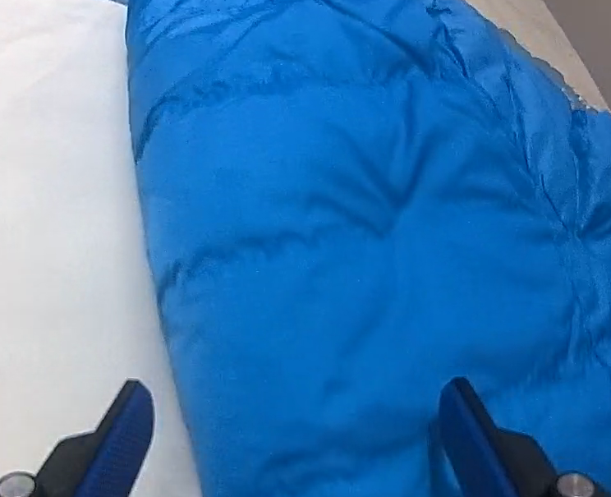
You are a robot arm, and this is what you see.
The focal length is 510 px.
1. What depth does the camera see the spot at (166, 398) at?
18.1 cm
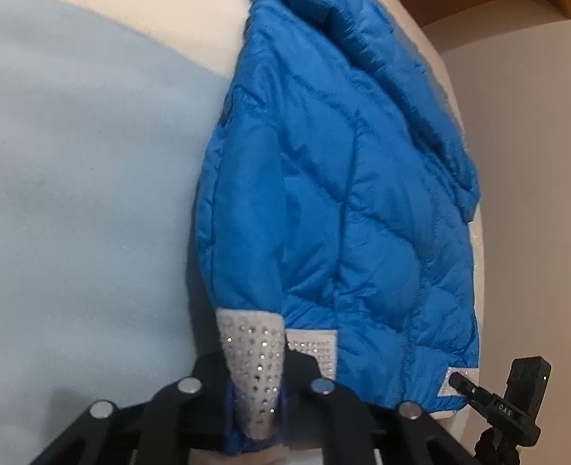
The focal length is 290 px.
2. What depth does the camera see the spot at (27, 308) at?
7.3 cm
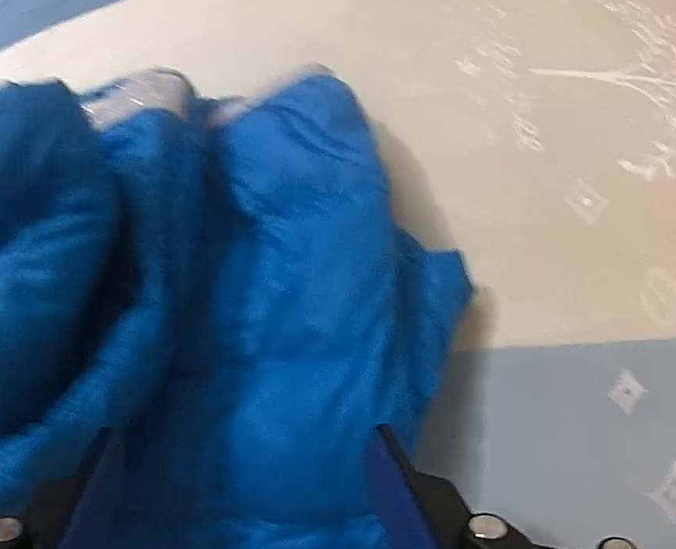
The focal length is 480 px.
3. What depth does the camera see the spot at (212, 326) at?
19.1 cm
